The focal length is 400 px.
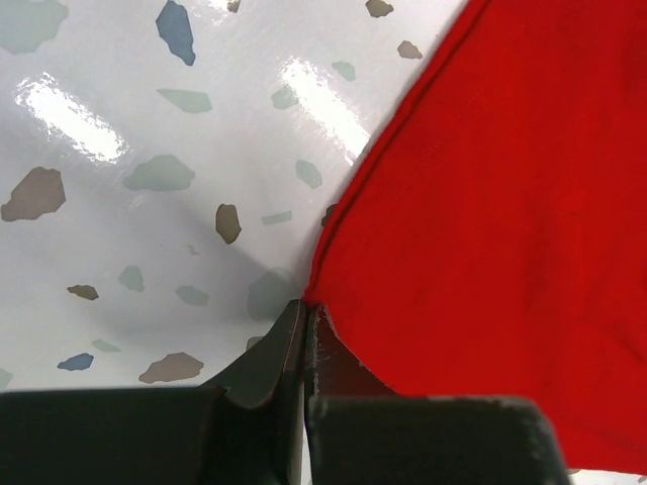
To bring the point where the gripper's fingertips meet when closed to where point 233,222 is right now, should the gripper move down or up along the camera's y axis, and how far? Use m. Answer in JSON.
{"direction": "up", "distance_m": 0.032}

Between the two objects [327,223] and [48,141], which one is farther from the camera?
[327,223]

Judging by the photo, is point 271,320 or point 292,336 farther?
point 271,320

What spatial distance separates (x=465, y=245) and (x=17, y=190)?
0.15m

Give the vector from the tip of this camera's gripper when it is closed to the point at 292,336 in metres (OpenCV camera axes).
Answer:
(-0.002, 0.000, -0.042)

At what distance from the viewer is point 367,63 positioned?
0.13m

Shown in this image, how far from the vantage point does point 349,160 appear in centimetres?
13.7

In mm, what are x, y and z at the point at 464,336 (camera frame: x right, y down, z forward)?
(61, 41, 177)

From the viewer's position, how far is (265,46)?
117 mm

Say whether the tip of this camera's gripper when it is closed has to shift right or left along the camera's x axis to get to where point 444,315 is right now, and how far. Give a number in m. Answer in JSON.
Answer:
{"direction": "right", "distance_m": 0.057}

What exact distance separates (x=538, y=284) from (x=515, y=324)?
0.02 metres

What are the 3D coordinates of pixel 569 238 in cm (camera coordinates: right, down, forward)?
(10.6, -0.3, 17.3)

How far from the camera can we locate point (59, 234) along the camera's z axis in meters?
0.12

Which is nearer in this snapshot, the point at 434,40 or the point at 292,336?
the point at 292,336

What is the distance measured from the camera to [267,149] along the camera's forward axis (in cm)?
12.8

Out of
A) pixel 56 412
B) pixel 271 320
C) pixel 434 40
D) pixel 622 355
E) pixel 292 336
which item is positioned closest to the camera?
pixel 56 412

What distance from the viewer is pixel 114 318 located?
13.4 centimetres

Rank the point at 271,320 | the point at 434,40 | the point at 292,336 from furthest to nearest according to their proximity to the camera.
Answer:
the point at 271,320
the point at 434,40
the point at 292,336

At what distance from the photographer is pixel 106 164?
0.381ft

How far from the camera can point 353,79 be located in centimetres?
12.7

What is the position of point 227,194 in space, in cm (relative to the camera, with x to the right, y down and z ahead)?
(-3.4, -1.7, 12.9)

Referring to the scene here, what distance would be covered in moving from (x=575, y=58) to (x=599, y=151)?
41 millimetres

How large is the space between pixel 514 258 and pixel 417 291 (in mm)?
47

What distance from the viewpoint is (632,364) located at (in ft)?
0.71

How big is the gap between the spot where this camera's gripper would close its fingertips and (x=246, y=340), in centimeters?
2.7

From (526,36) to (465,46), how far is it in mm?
24
